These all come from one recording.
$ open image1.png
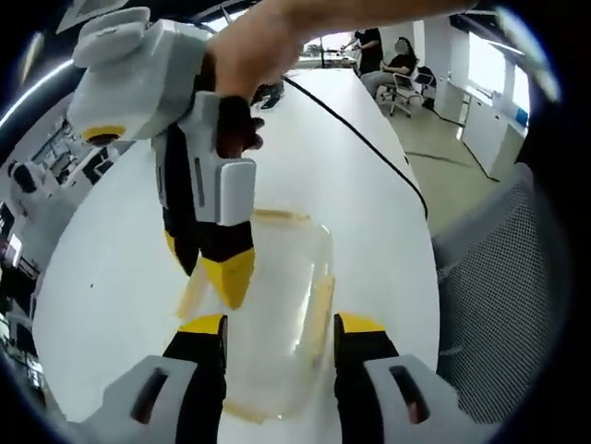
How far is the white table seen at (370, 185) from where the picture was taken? 299 mm.
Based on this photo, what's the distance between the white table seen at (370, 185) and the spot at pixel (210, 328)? 300 mm.
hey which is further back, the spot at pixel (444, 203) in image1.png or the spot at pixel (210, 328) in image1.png The spot at pixel (444, 203) in image1.png.
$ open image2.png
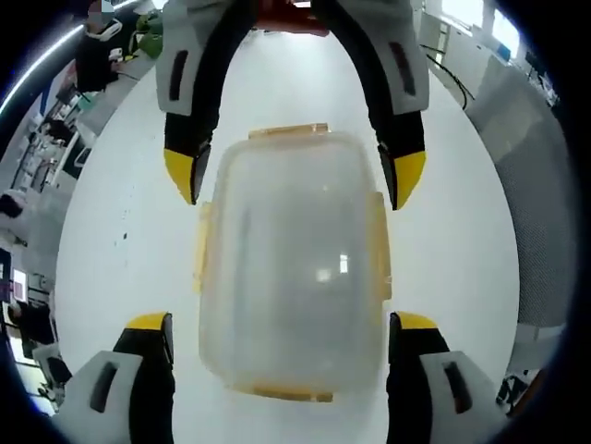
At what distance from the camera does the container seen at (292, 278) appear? 172 mm.
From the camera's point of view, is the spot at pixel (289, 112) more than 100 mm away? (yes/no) Yes.
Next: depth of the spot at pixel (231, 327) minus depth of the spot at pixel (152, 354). 112 mm.
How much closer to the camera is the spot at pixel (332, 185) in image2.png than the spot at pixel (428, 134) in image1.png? 1683 mm.
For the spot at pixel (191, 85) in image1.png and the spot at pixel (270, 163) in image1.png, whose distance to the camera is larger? The spot at pixel (270, 163) in image1.png.
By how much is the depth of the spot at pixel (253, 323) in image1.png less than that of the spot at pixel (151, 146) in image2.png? 104 mm.
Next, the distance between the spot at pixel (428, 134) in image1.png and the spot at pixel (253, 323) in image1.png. 2802 mm.
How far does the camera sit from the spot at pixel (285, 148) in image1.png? 399 mm.
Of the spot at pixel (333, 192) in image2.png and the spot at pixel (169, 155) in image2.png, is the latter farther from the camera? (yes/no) No.
